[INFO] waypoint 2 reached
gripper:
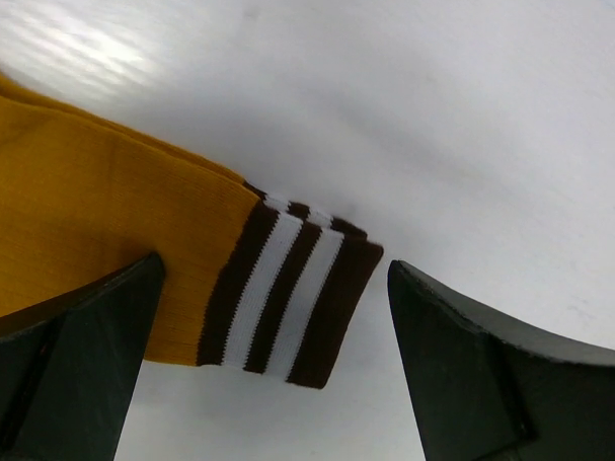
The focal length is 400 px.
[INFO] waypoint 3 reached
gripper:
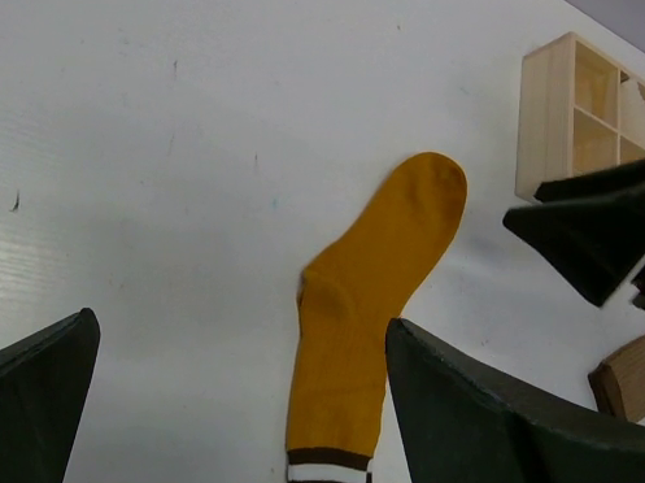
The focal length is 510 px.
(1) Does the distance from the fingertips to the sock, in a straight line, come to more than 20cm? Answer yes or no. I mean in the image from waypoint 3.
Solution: Yes
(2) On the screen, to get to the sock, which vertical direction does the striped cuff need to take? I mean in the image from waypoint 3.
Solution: Up
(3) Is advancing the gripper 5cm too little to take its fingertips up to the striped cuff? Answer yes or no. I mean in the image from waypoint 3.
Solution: No
